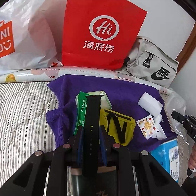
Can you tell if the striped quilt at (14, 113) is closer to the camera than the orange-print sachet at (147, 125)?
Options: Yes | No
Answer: Yes
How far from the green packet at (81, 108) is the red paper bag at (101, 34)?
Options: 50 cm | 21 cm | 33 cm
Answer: 21 cm
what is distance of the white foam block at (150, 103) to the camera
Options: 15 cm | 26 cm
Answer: 26 cm
